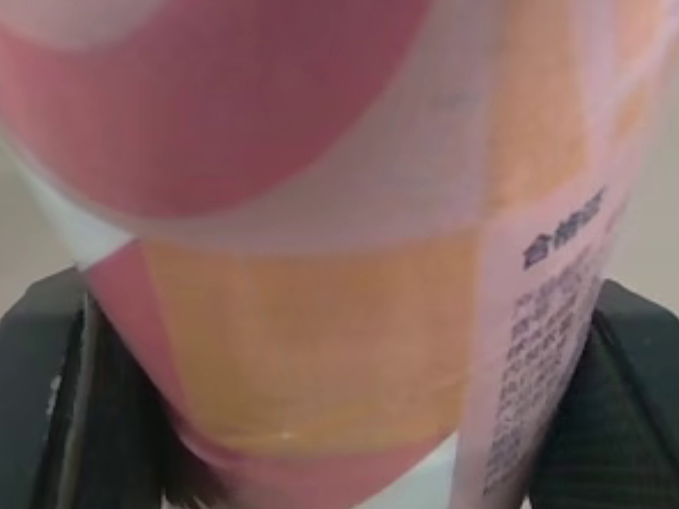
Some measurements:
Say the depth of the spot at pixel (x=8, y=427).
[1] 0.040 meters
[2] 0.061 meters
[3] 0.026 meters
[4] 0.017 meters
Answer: [2]
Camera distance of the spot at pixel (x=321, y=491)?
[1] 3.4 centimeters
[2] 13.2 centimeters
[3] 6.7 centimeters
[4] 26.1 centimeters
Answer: [3]
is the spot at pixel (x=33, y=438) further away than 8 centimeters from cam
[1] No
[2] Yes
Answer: [1]
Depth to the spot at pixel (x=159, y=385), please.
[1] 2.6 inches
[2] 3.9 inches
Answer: [1]
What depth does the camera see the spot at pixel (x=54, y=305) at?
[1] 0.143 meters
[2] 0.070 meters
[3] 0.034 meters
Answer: [2]
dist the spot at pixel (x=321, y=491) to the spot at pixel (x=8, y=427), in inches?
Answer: 0.9 inches
